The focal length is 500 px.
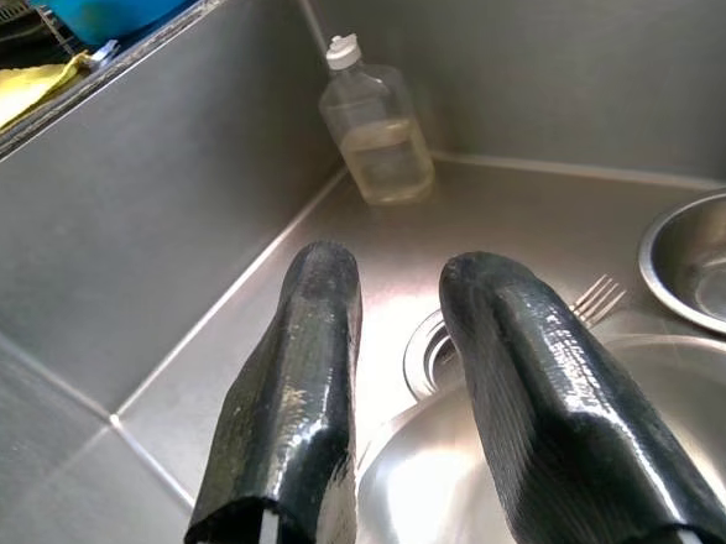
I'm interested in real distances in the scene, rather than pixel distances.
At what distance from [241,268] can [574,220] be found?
1.007 ft

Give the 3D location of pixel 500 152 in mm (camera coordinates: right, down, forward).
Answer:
(130, -113, 469)

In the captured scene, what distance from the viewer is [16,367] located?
372 mm

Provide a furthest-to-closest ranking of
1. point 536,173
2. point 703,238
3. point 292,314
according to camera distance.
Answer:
1. point 536,173
2. point 703,238
3. point 292,314

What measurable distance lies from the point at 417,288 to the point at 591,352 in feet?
1.227

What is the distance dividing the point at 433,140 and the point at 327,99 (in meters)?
0.125

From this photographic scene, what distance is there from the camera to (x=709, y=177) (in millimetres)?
360

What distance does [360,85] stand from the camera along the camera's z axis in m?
0.417

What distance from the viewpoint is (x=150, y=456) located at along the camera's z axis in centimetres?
40.1

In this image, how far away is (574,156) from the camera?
42.0cm

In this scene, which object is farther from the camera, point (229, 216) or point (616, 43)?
point (229, 216)

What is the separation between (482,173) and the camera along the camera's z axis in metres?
0.485

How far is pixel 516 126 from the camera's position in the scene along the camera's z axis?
435mm

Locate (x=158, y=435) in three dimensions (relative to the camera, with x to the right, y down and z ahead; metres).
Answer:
(-0.172, 0.138, 0.411)

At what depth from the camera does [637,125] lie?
36.6 cm

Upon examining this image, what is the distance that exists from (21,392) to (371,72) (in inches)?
14.62

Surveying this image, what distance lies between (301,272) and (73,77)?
43.4 cm

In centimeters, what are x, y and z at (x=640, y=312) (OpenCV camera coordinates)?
(18.6, 2.7, 33.0)

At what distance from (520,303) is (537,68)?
14.52 inches

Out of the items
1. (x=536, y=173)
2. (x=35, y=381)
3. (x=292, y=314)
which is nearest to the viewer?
(x=292, y=314)

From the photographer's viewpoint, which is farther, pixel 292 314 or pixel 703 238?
pixel 703 238

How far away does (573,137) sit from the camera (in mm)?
408
